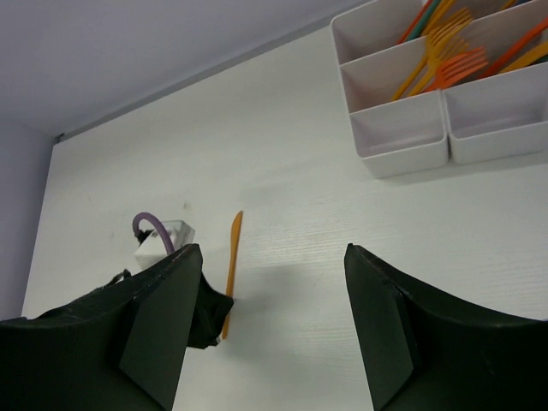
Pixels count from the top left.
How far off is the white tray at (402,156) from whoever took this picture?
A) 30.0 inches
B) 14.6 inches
B) 14.6 inches

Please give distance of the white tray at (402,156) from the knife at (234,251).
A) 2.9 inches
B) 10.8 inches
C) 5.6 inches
B) 10.8 inches

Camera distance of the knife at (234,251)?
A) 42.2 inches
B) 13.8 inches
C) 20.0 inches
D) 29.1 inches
C) 20.0 inches

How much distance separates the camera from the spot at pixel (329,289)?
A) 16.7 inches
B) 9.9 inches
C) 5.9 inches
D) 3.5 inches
A) 16.7 inches

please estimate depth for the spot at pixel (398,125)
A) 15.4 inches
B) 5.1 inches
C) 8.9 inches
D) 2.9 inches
A) 15.4 inches

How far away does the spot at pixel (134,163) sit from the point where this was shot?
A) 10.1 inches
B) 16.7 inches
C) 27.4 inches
C) 27.4 inches

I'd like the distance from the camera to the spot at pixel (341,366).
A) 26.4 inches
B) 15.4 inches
B) 15.4 inches

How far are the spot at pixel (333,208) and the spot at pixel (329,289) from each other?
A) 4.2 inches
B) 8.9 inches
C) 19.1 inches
A) 4.2 inches

